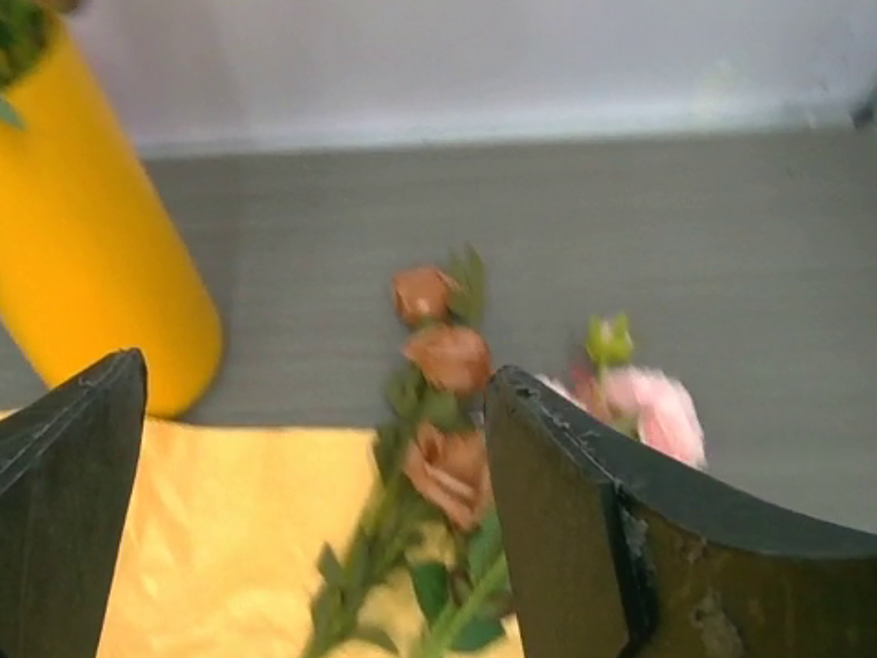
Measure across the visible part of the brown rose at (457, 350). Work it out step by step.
Actual size ≈ 4.3 cm
Edges: (427, 381), (476, 331)
Size in pixels = √((476 - 427)² + (381 - 331)²) = 70 px
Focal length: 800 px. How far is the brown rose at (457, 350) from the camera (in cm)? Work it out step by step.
Distance from the camera = focal length × actual size / size in pixels = 800 × 4.3 / 70 = 49.1 cm
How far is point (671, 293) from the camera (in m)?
0.547
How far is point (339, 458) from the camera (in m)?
0.502
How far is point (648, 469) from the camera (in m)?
0.092
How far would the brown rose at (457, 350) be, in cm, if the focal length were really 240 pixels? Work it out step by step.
Distance from the camera = focal length × actual size / size in pixels = 240 × 4.3 / 70 = 14.7 cm
